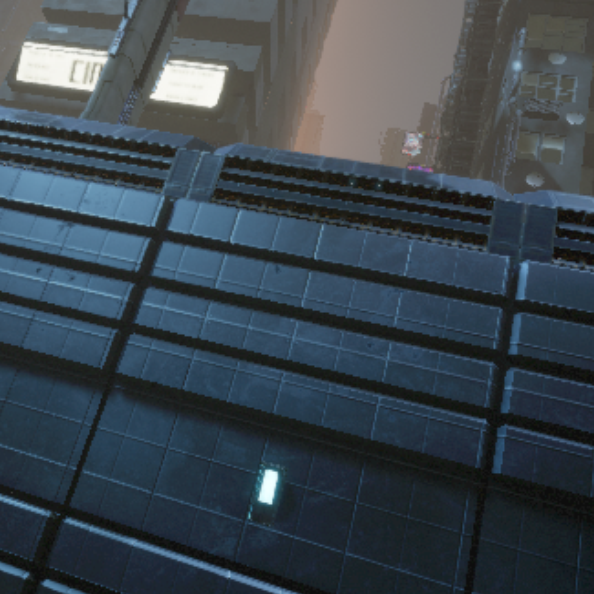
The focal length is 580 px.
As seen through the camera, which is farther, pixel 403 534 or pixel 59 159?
pixel 59 159

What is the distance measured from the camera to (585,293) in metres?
10.2

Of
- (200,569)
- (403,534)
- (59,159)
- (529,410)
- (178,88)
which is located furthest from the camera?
(178,88)

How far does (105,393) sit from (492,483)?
6.18m

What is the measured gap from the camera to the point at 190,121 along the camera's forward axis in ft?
87.3

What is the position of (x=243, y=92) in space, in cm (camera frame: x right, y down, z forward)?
(-274, -970, 2865)

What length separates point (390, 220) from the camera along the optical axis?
11.3m

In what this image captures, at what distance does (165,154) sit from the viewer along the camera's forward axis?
11964mm

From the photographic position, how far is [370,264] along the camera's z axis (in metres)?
10.3

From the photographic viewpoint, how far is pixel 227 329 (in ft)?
32.0

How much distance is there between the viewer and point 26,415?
920 centimetres

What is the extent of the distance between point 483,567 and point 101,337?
6769mm

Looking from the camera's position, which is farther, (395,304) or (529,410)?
(395,304)

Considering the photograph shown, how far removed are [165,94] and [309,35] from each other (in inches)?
739

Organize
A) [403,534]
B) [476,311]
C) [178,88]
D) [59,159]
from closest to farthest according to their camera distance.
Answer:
1. [403,534]
2. [476,311]
3. [59,159]
4. [178,88]

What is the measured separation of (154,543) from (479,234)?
25.1 ft

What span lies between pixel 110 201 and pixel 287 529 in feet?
21.7

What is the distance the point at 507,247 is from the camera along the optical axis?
11032mm

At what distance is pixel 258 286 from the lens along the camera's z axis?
1011cm

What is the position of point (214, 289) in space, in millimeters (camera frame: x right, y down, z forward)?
(-1471, -115, 10079)

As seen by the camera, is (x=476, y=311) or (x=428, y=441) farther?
(x=476, y=311)

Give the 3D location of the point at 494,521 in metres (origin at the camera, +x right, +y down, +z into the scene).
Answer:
(2.74, 3.25, 8.90)

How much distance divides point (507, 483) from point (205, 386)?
4642 mm
